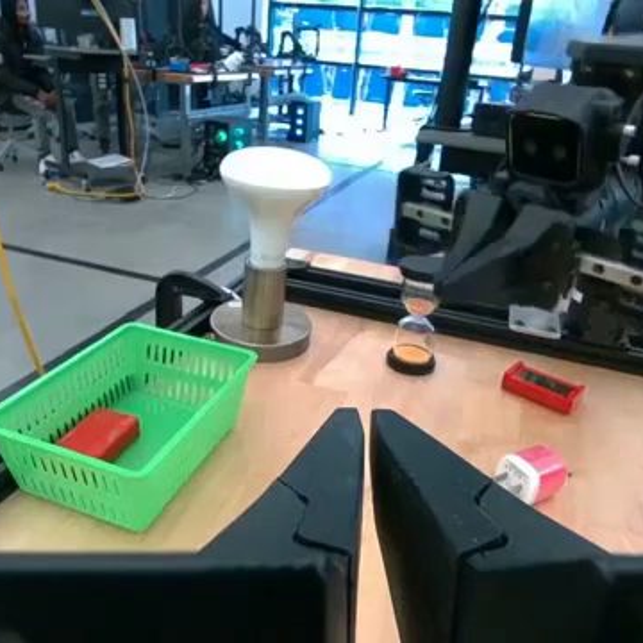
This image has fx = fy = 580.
### How far away from the viewer does the basket sit?
Options: 0.446 metres | 0.206 metres
0.446 metres

### What does the basket measure across?
Options: 0.084 metres | 0.043 metres | 0.166 metres
0.166 metres

